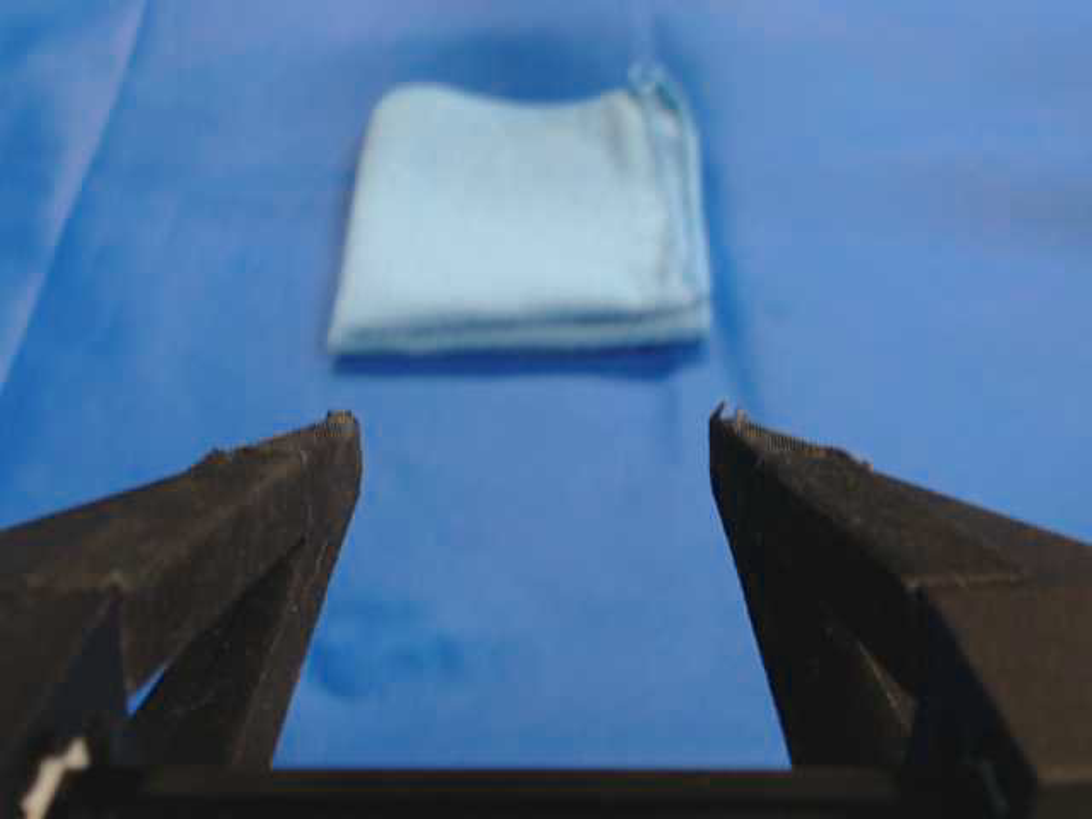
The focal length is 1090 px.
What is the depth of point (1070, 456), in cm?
37.8
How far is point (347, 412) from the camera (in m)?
0.406
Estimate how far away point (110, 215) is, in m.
0.476
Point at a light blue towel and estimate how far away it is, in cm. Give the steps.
Pixel: (521, 220)
Opposite edges: (347, 222), (702, 209)
Span in the image = √((702 − 347)² + (222 − 209)²) = 355 px
Actual span ≈ 14.7 cm
Depth = focal length × actual span ÷ span in the image = 1090 × 14.7 ÷ 355 = 45.1 cm
